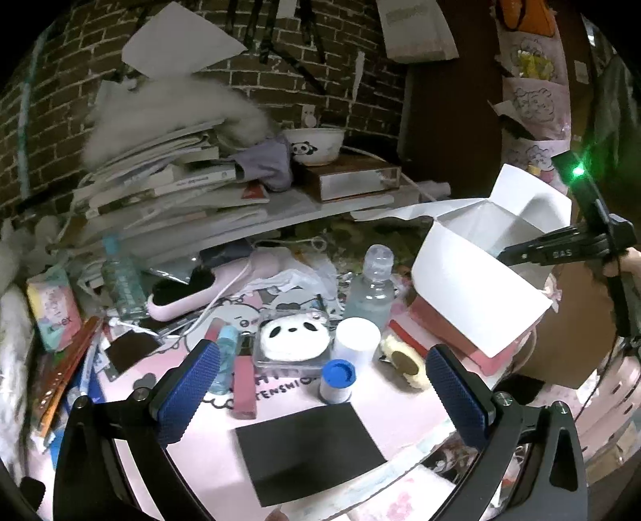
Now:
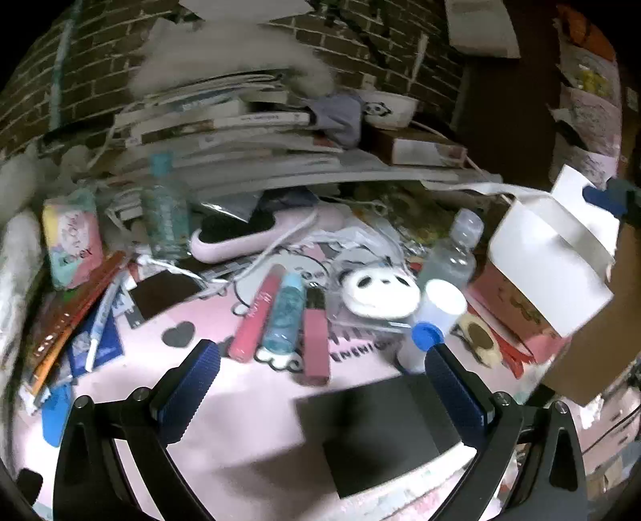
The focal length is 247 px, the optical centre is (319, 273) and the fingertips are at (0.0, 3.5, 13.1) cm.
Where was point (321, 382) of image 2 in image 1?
[250, 416]
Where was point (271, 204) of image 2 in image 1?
[212, 261]
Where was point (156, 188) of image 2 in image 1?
[111, 264]
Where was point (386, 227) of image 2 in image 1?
[324, 262]
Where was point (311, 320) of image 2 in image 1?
[240, 365]
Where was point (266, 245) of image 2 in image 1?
[209, 299]
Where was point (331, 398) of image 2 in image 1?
[260, 428]
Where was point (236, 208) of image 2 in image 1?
[179, 271]
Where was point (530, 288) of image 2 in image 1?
[452, 312]
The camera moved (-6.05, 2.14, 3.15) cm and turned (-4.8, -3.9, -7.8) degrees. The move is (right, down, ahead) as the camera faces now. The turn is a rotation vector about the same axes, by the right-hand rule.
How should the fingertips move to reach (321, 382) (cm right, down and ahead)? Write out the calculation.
In image 1: (250, 416)
Lens distortion: too large to triangulate
Depth by eye ≈ 15.5 cm
Right of the camera ≈ 0.1 cm
Down from the camera ≈ 7.3 cm
Offset = (right, down, depth) − fingertips = (0.1, 7.3, 15.5) − (0.0, 3.5, 13.1) = (0.1, 3.8, 2.4) cm
Between the fingers? no
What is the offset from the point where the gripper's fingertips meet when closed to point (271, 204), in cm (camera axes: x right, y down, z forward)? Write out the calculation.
In image 1: (212, 261)
Lens distortion: too large to triangulate
Depth by eye ≈ 29.0 cm
Right of the camera ≈ -5.9 cm
Down from the camera ≈ -8.4 cm
Offset = (right, down, depth) − fingertips = (-5.9, -8.4, 29.0) − (0.0, 3.5, 13.1) = (-5.9, -11.9, 15.9) cm
Between the fingers? no
